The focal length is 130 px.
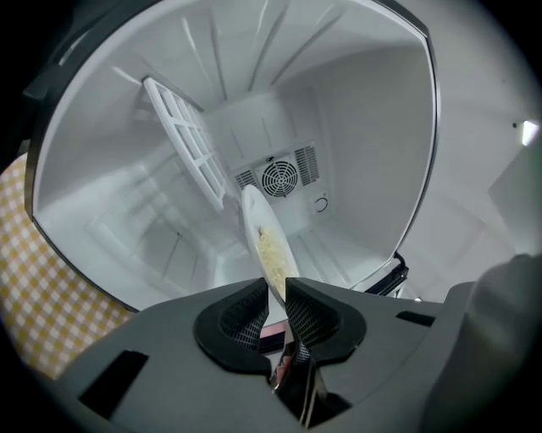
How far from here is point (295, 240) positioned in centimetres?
35.6

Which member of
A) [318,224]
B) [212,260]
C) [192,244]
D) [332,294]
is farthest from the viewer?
[318,224]

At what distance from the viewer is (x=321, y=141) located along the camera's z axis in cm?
25.4

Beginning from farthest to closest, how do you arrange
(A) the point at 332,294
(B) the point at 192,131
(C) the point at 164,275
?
(C) the point at 164,275 > (B) the point at 192,131 > (A) the point at 332,294

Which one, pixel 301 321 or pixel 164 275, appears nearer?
pixel 301 321

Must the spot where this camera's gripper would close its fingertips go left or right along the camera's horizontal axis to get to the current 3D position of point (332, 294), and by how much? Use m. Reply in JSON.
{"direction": "right", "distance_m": 0.027}

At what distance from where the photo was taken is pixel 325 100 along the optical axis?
0.607 ft

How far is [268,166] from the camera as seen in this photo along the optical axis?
25.3 centimetres

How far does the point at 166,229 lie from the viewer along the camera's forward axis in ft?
0.68

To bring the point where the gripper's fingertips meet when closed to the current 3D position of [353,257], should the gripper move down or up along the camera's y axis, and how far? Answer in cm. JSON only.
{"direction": "down", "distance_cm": 4.3}

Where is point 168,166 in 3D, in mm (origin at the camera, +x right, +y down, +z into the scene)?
(-203, -95, 197)

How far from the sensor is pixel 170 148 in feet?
0.60

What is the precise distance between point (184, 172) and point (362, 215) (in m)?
0.38

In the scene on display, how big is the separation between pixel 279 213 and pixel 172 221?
9.91 inches

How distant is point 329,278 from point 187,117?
34.4 cm

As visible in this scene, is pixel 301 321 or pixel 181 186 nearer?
pixel 301 321

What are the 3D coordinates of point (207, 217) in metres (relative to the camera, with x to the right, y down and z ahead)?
(-0.158, 0.005, 0.280)

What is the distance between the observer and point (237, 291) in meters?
0.08

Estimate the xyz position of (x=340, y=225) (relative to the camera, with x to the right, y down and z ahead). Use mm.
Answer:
(185, 28, 339)

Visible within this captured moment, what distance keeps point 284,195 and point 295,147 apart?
11.1cm

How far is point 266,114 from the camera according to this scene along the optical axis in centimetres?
20.0

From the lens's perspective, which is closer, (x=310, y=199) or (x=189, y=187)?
(x=189, y=187)

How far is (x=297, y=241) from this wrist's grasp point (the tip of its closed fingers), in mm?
248

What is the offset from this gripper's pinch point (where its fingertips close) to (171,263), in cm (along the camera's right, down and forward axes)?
(-19.6, 3.4, 8.0)

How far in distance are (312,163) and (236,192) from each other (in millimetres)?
182

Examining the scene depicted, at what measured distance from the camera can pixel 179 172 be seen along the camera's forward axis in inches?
8.33

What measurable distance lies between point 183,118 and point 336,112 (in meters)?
0.24
